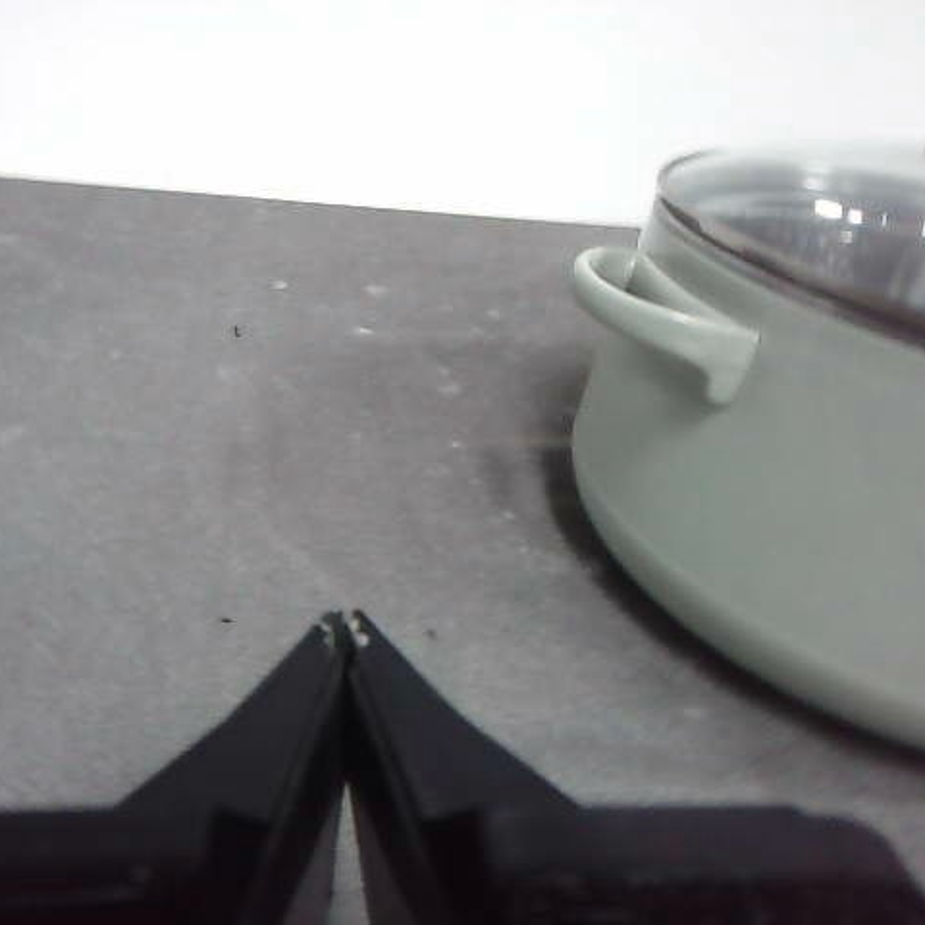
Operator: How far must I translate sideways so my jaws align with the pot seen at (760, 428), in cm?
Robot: Best guess: 12.4 cm right.
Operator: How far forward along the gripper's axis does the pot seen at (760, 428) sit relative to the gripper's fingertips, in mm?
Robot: 135 mm along the approach axis.
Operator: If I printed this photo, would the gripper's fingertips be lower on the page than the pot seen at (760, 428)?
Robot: Yes.
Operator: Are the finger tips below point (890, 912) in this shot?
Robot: No.
